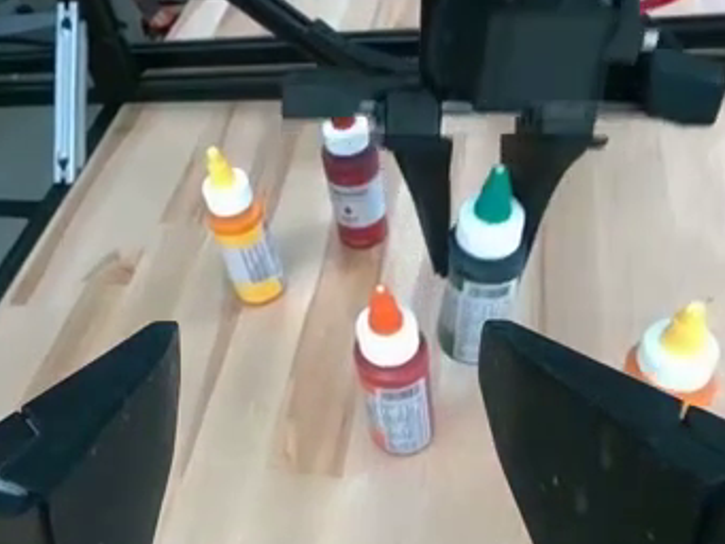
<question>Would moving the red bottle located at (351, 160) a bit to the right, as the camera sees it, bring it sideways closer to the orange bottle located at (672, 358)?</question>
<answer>yes</answer>
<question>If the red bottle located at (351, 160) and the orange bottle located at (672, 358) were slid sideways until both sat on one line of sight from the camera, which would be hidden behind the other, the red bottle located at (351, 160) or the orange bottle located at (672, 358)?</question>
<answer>the red bottle</answer>
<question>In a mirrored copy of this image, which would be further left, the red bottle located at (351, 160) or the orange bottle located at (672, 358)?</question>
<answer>the orange bottle</answer>
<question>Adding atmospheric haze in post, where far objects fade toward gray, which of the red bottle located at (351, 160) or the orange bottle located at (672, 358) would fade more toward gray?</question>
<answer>the red bottle</answer>
